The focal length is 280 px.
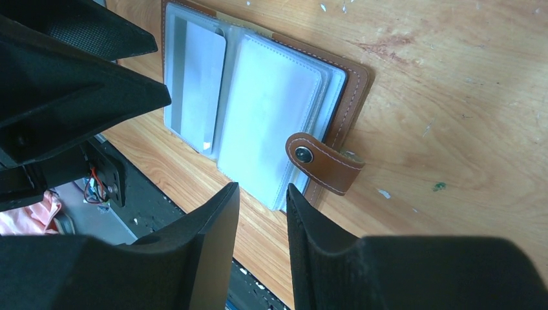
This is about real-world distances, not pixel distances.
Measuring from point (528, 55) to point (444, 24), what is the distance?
0.095ft

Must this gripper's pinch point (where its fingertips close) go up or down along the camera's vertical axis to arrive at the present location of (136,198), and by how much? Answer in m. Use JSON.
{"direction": "down", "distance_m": 0.038}

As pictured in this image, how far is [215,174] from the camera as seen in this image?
23.0 centimetres

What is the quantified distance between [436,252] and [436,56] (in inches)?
4.07

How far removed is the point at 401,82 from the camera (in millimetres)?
120

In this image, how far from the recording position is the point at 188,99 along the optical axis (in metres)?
0.198

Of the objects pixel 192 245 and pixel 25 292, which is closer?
pixel 25 292

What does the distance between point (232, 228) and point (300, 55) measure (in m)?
0.089

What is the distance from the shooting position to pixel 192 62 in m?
0.183

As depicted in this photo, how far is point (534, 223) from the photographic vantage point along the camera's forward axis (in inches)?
4.17

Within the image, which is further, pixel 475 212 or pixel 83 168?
pixel 83 168

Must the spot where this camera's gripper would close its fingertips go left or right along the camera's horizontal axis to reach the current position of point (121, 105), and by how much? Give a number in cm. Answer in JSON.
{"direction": "left", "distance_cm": 7.5}

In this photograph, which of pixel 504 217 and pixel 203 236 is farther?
pixel 504 217

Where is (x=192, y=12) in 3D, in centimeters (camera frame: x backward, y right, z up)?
(-17.4, -5.0, 8.9)

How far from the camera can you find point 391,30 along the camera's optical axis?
0.381ft

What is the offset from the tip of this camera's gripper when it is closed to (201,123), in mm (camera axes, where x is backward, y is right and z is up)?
(-49, -44, 41)

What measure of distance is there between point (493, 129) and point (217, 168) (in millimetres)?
177

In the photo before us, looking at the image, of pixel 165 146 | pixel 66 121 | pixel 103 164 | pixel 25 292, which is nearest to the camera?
pixel 25 292

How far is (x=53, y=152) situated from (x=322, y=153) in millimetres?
134

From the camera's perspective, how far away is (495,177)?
109 mm

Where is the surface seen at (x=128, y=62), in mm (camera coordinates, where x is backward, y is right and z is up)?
(-262, -135, 86)

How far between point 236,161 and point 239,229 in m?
0.075

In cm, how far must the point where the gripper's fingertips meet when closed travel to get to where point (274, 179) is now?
2.2

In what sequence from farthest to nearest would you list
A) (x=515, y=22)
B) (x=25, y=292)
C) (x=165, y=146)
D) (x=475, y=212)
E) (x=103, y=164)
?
(x=103, y=164), (x=165, y=146), (x=475, y=212), (x=515, y=22), (x=25, y=292)

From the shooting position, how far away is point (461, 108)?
109 millimetres

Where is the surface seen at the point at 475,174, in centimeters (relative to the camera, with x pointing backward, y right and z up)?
(-11.3, 8.4, -0.9)

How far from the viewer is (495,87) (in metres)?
0.101
